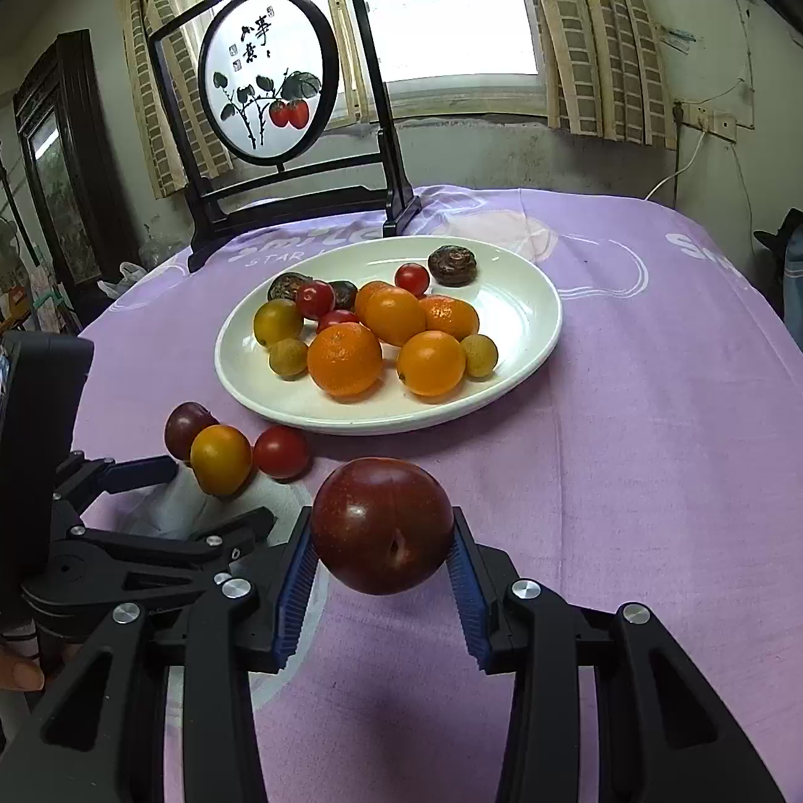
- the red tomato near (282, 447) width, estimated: 3 centimeters.
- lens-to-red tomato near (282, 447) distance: 20 centimeters.
